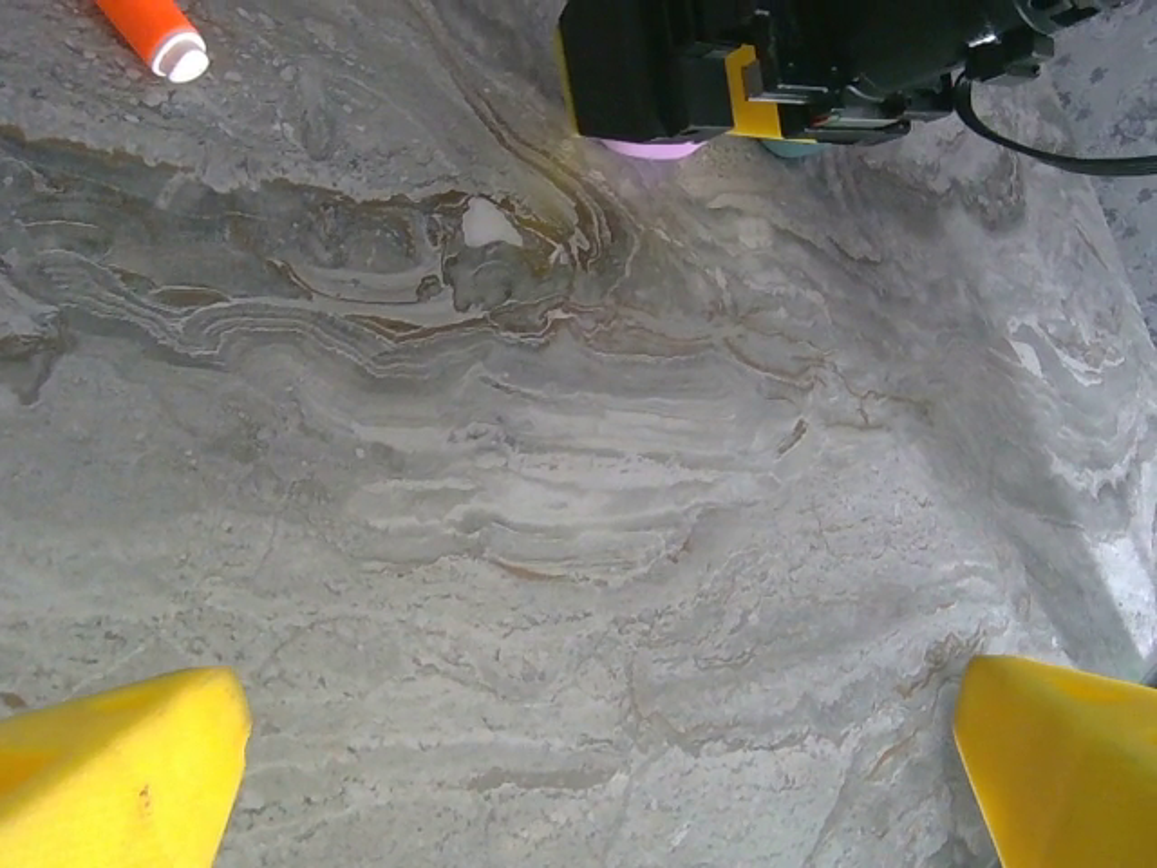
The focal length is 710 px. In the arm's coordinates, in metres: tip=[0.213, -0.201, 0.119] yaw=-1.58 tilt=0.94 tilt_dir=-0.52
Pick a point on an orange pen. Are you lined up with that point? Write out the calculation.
Orange pen: pixel (158, 31)
Spot straight below the gripper: (361, 690)
Gap right in the picture ≈ -0.073 m
Gap up in the picture ≈ 0.156 m
Picture right, in the arm's axes = (cos(yaw), sin(yaw)) = (cos(-1.58), sin(-1.58)) = (-0.009, -1.000)
Picture up, in the arm's axes = (-sin(yaw), cos(yaw)) = (1.000, -0.009)
Move = gap right * picture right + gap up * picture up = -0.073 * (-0.009, -1.000) + 0.156 * (1.000, -0.009) = (0.157, 0.072) m
Goal = tip + move = (0.213, -0.201) + (0.157, 0.072) = (0.370, -0.129) m
Length of the move = sqrt(0.157^2 + 0.072^2) = 0.173 m
Lined up (within 0.02 m)? 0.173 >= 0.02, so no
